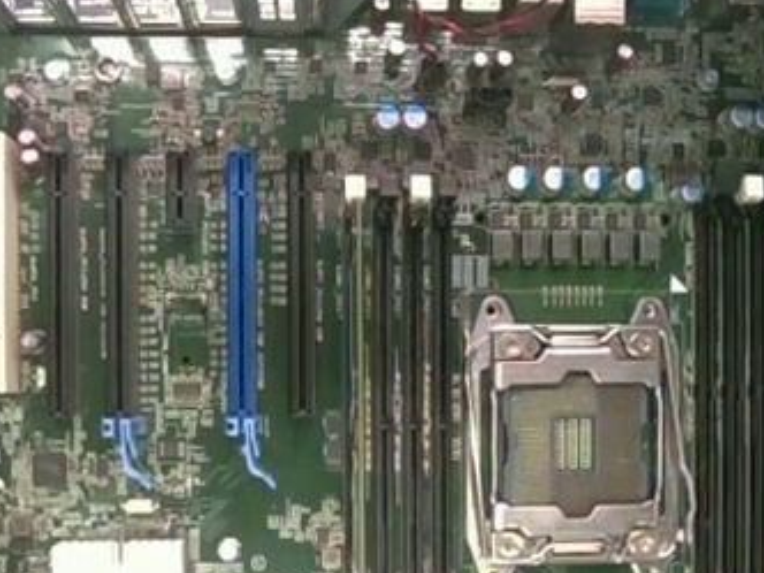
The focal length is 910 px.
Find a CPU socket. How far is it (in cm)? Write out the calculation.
Position in the image: (574, 456)
Endpoints: (576, 326), (580, 563)
Apparent size = √((580 - 576)² + (563 - 326)²) = 237 px
Real size ≈ 8.4 cm
Depth = focal length · real size / apparent size = 910 · 8.4 / 237 = 32.3 cm
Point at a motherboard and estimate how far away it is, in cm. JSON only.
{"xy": [376, 360], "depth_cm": 31.9}
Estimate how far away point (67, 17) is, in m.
0.304
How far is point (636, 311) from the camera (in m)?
0.324
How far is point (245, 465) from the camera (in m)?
0.318
